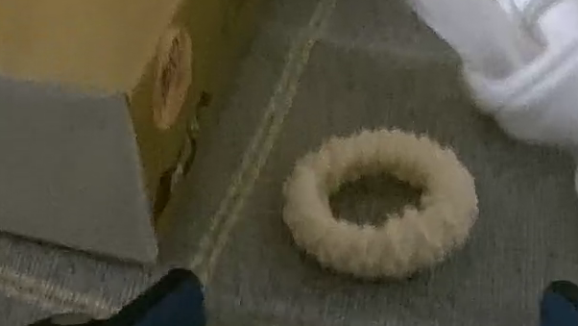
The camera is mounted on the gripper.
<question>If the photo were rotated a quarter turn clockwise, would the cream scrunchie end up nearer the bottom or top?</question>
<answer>bottom</answer>
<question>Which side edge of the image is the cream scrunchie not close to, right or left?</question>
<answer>left</answer>
